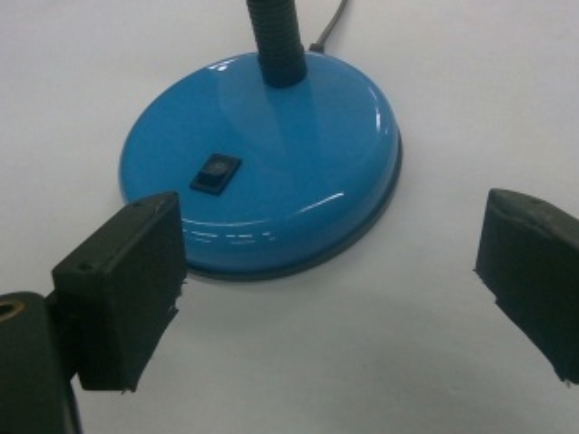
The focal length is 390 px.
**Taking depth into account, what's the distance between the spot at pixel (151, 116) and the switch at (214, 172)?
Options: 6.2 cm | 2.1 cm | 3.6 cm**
6.2 cm

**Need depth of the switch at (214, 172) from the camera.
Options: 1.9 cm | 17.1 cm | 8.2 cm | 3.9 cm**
17.1 cm

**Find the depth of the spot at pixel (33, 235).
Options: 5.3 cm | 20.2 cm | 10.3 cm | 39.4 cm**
20.2 cm

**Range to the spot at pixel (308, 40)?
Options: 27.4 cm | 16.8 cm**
27.4 cm

